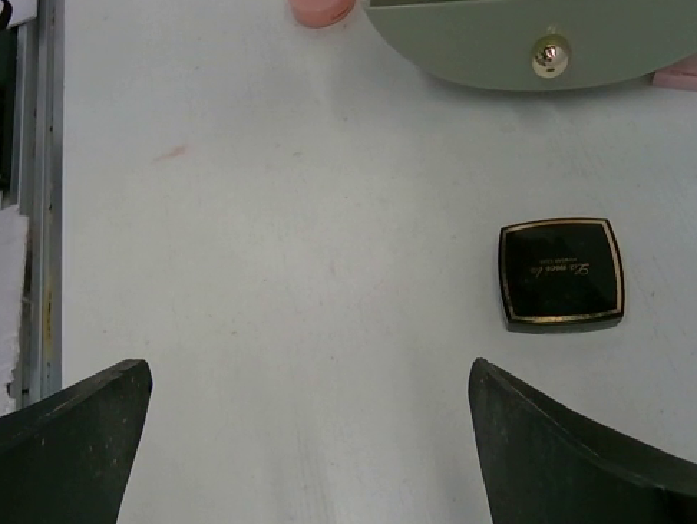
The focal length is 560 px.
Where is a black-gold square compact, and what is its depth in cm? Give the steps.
Location: (562, 277)
Endpoints: (501, 280), (621, 269)
Apparent span = sqrt((621 - 501)^2 + (280 - 269)^2) = 121 px
Actual span: about 6.5 cm
Distance from the camera = focal length * actual span / apparent span = 560 * 6.5 / 121 = 30.1 cm
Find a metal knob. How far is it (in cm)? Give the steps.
Location: (552, 50)
Endpoints: (532, 57), (570, 57)
Apparent span = 570 - 532 = 38 px
Actual span: about 2.1 cm
Distance from the camera = focal length * actual span / apparent span = 560 * 2.1 / 38 = 30.9 cm
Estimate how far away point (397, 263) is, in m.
0.37
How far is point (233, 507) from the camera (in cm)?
33.7
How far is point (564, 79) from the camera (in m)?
0.35
